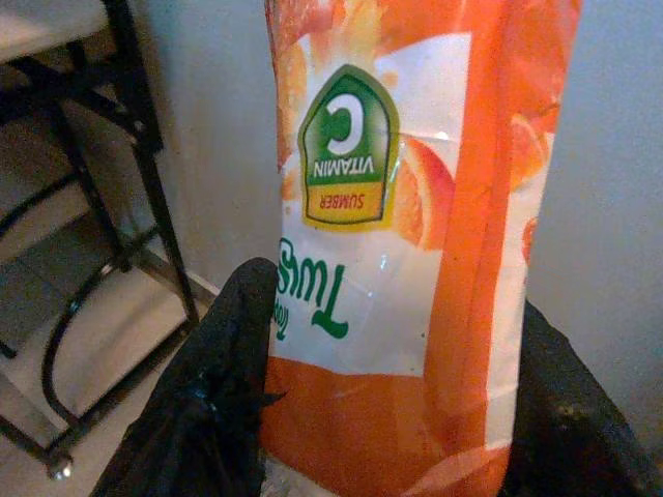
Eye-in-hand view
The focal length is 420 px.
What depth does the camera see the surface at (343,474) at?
Looks like 2.4 in.
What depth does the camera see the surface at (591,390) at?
Looks like 2.4 in.
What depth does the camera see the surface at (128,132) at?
Looks like 22.3 in.
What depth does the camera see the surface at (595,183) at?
Looks like 13.5 in.
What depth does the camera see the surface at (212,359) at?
Looks like 2.5 in.
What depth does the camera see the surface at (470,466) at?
Looks like 2.3 in.
